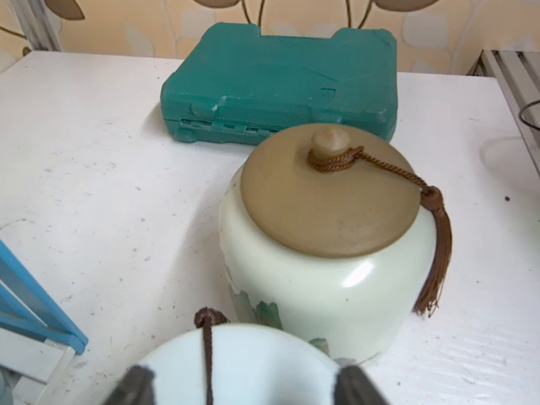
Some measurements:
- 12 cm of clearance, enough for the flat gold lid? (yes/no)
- yes
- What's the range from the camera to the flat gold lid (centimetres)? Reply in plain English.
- Around 17.7 cm.
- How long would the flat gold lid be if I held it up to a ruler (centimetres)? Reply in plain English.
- I'd guess 9.3 cm.
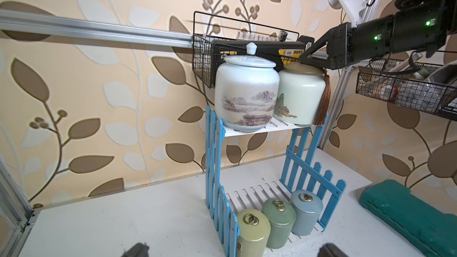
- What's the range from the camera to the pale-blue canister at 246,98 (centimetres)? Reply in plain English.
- Around 30.5 cm.
